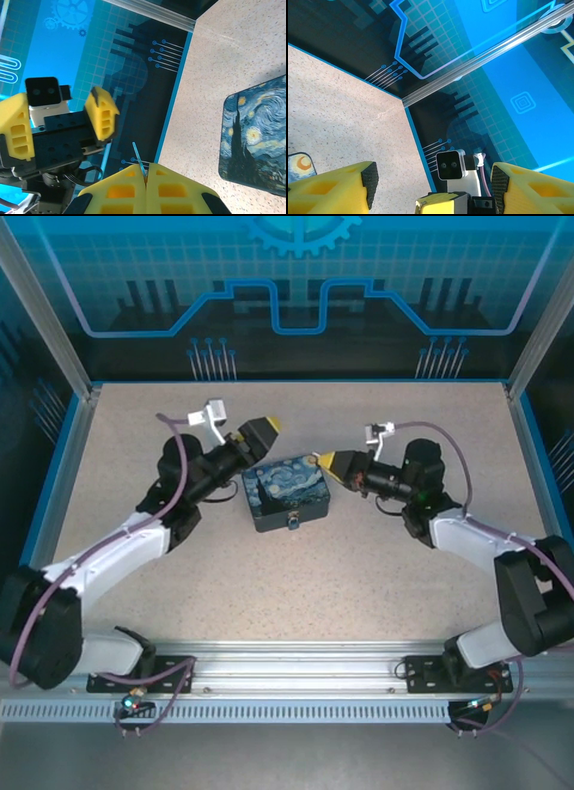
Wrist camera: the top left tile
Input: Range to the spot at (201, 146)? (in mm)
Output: 447 mm
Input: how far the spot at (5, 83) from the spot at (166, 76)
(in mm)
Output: 641 mm
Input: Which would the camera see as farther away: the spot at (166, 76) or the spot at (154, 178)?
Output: the spot at (166, 76)
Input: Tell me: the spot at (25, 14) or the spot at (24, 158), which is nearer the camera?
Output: the spot at (24, 158)
